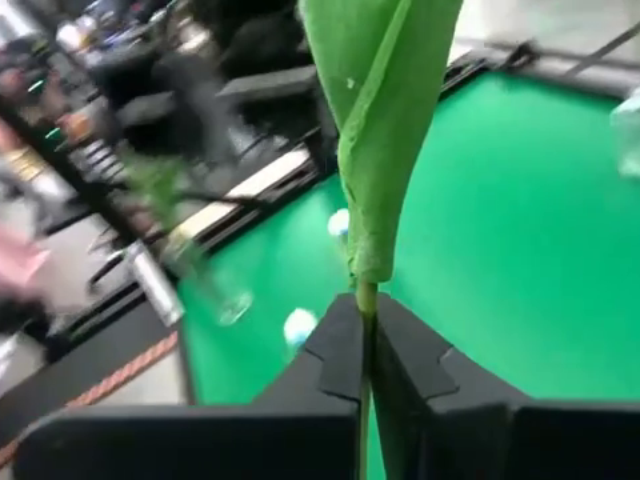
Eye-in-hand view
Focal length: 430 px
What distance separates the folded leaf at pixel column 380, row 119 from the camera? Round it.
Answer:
3in
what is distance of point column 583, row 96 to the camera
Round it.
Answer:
26in
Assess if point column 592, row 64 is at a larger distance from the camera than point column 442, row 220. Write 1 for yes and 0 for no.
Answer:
1
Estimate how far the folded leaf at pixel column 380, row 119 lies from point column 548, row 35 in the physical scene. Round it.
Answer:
130in
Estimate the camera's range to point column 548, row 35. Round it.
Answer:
108in
